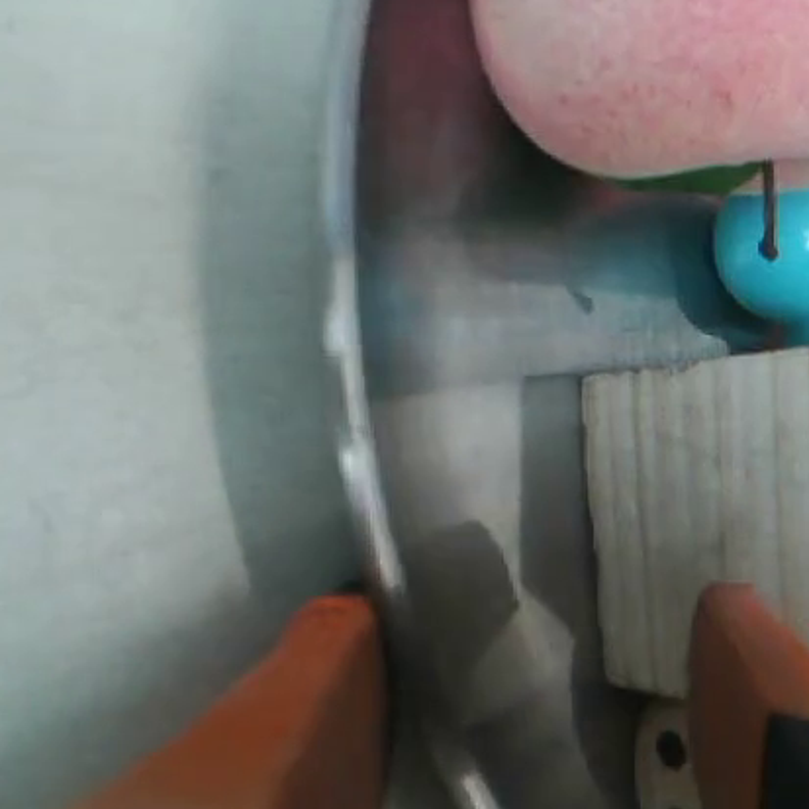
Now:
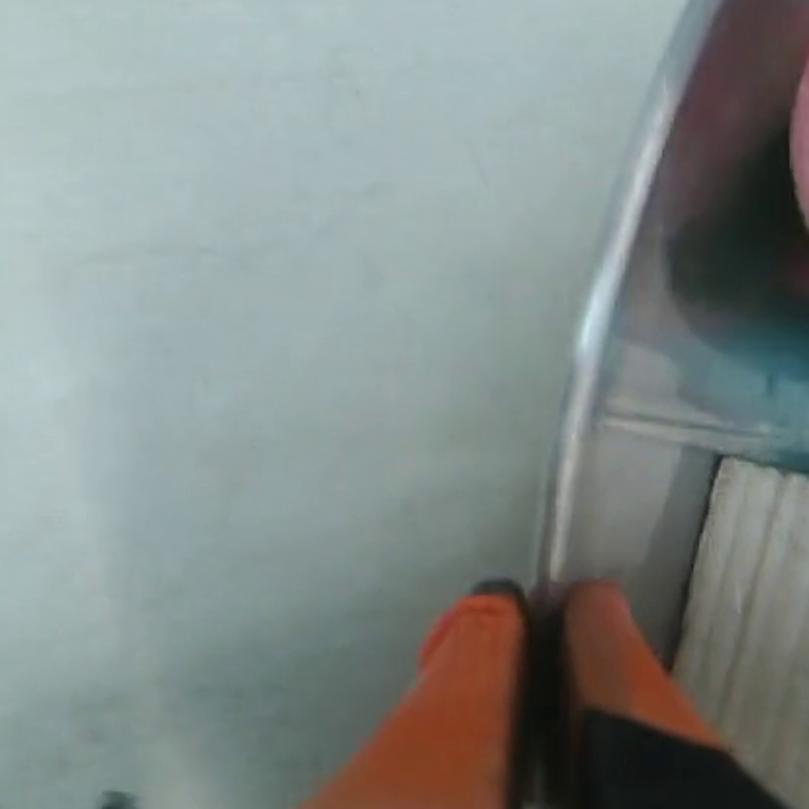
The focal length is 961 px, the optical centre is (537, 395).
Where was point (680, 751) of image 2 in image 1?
on the gripper
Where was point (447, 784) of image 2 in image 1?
on the gripper
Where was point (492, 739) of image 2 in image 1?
on the gripper
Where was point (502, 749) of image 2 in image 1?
on the gripper
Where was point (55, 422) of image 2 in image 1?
out of view
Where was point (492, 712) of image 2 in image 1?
on the gripper
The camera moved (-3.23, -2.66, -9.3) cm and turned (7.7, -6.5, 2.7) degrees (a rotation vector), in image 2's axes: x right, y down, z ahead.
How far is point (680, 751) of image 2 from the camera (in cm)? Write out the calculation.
In image 1: it moves with the camera, so can't triangulate
Estimated depth ≈ 8.0 cm
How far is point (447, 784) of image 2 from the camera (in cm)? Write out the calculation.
In image 1: it moves with the camera, so can't triangulate
Estimated depth ≈ 7.4 cm
